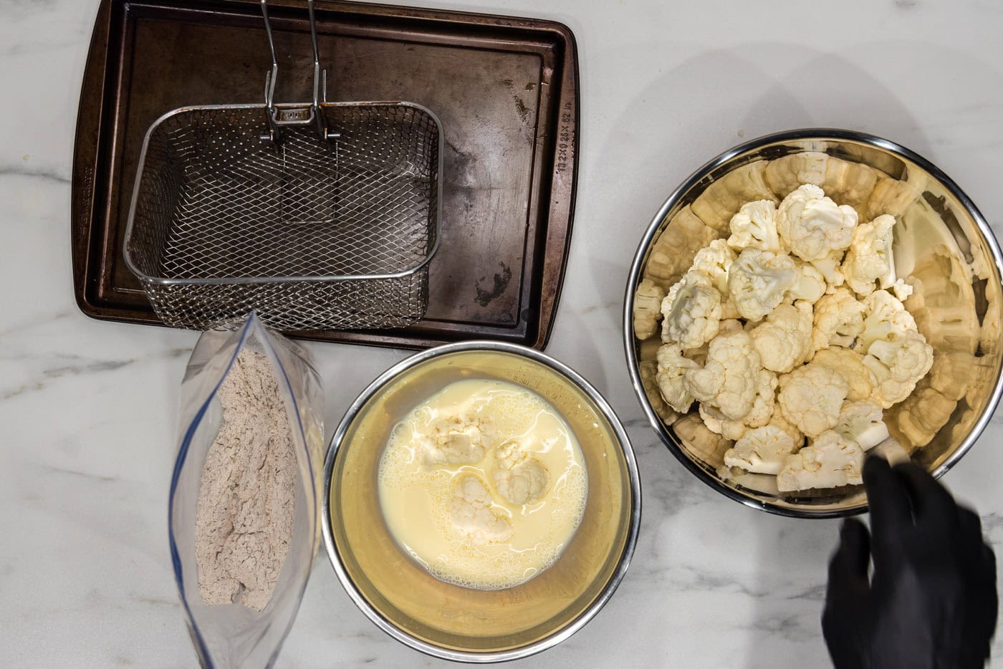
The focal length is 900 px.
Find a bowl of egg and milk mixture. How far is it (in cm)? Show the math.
Position in the image: (481, 501)
Edges: (478, 661), (484, 342)
Size in the image = √((484 - 478)² + (661 - 342)²) = 319 px
Physical size ≈ 23.3 cm
Distance = focal length × physical size / size in the image = 900 × 23.3 / 319 = 65.7 cm
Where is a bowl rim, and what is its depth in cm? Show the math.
Position in the image: (435, 647)
Edges: (321, 523), (640, 485)
Size in the image = √((640 - 321)² + (523 - 485)²) = 321 px
Physical size ≈ 21.9 cm
Distance = focal length × physical size / size in the image = 900 × 21.9 / 321 = 61.4 cm
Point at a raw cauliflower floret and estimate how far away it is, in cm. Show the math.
Position in the image: (822, 465)
Edges: (776, 478), (862, 453)
Size in the image = √((862 - 776)² + (478 - 453)²) = 90 px
Physical size ≈ 6.2 cm
Distance = focal length × physical size / size in the image = 900 × 6.2 / 90 = 62.0 cm
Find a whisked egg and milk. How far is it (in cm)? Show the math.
Position in the image: (483, 483)
Edges: (453, 383), (513, 586)
Size in the image = √((513 - 453)² + (586 - 383)²) = 212 px
Physical size ≈ 15.6 cm
Distance = focal length × physical size / size in the image = 900 × 15.6 / 212 = 66.2 cm
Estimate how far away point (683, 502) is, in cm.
68.9
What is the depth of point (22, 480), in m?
0.69
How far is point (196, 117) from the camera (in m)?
0.66
